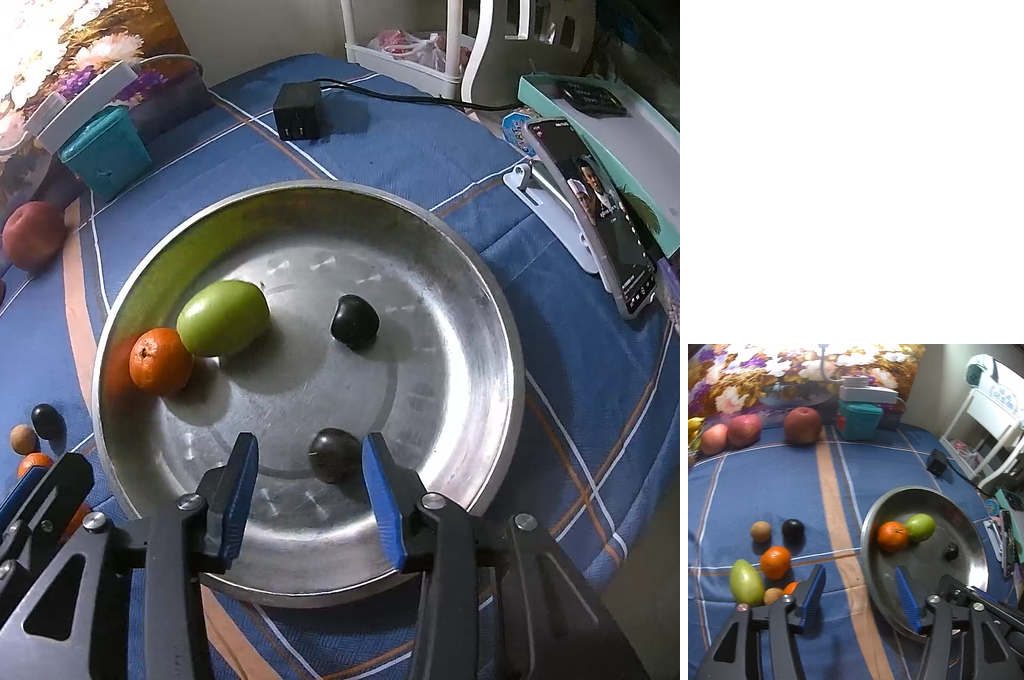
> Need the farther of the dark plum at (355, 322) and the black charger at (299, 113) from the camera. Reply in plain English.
Of the dark plum at (355, 322) and the black charger at (299, 113), the one with the larger depth is the black charger.
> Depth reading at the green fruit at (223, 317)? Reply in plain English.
In camera coordinates, the green fruit at (223, 317) has a depth of 15.3cm.
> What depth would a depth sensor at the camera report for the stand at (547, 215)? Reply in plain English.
The range from the camera to the stand at (547, 215) is 20.9cm.
